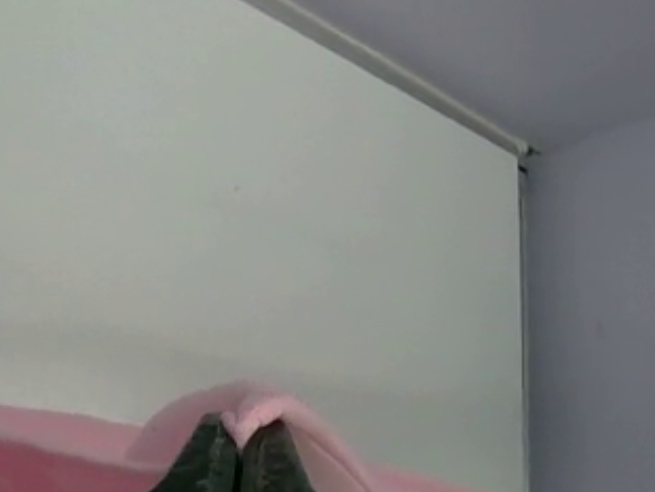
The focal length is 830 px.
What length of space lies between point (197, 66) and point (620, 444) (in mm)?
638

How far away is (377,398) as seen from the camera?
82.4cm

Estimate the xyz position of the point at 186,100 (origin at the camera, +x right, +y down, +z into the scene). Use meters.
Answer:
(-0.125, -0.127, 0.740)

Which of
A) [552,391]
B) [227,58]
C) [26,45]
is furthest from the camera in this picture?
[552,391]

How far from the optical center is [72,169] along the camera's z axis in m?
0.641

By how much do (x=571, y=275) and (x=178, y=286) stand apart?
586 mm

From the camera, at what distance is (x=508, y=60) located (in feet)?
3.173

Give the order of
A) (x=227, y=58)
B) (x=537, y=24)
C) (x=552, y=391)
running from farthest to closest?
(x=552, y=391)
(x=537, y=24)
(x=227, y=58)

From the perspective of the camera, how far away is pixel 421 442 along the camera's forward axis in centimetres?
85.6

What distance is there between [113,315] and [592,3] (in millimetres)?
570

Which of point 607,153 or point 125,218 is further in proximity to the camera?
point 607,153

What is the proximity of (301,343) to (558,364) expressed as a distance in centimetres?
42.8

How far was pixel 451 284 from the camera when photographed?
3.129ft

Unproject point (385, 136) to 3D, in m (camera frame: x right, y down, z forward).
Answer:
(0.062, -0.118, 0.929)

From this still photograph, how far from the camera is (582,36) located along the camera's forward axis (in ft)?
3.011

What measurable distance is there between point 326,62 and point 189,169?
0.780 feet

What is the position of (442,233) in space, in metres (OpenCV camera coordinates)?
(0.131, -0.013, 0.962)

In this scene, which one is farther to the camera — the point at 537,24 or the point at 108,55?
the point at 537,24

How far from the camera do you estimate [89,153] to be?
2.153 ft

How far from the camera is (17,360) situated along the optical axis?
0.571 m

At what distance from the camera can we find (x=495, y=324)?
0.999 meters

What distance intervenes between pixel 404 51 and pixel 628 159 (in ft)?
1.069

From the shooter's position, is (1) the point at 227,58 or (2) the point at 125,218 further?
(1) the point at 227,58
